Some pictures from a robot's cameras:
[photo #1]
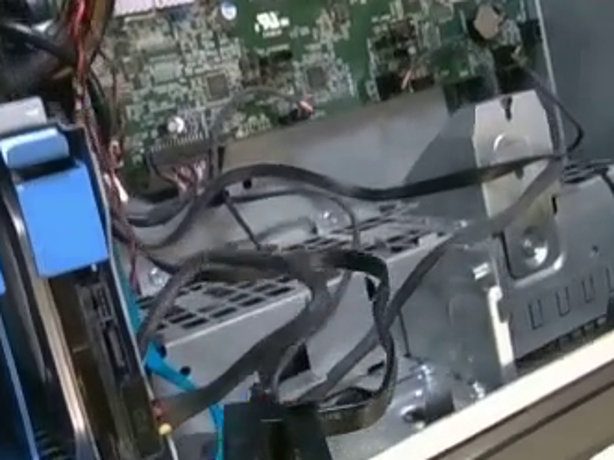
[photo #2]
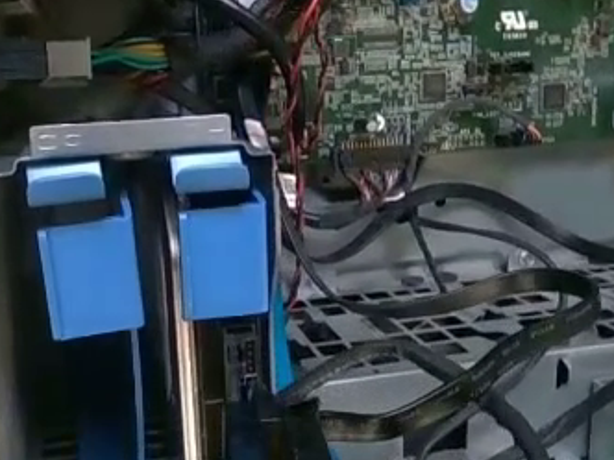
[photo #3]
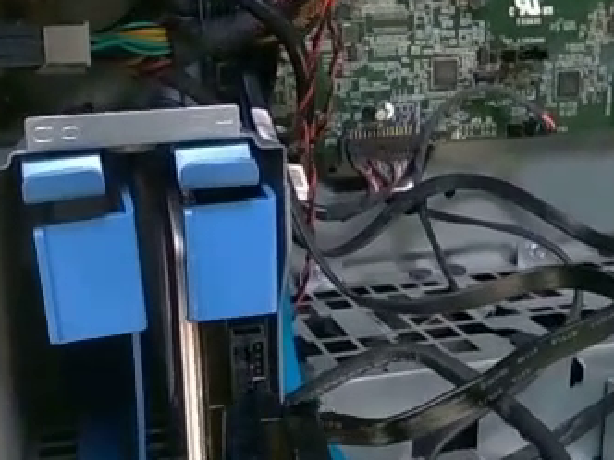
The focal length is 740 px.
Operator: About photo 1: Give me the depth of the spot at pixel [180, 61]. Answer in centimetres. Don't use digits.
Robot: Thirty-five centimetres
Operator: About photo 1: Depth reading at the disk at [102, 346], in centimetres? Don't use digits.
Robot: Twenty centimetres
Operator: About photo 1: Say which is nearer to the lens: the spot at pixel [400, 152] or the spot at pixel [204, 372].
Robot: The spot at pixel [204, 372]
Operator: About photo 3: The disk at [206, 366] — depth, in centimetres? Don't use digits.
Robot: Seventeen centimetres
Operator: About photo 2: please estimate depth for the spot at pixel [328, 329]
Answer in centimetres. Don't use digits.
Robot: Twenty-eight centimetres
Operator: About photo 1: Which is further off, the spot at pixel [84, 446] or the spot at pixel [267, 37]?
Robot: The spot at pixel [267, 37]
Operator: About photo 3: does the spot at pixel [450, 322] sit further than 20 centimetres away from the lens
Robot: Yes
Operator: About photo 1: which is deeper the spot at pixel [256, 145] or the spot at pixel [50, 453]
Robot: The spot at pixel [256, 145]
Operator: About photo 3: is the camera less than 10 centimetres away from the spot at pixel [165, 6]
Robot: No
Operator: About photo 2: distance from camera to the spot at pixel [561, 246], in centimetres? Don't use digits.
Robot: Thirty-six centimetres
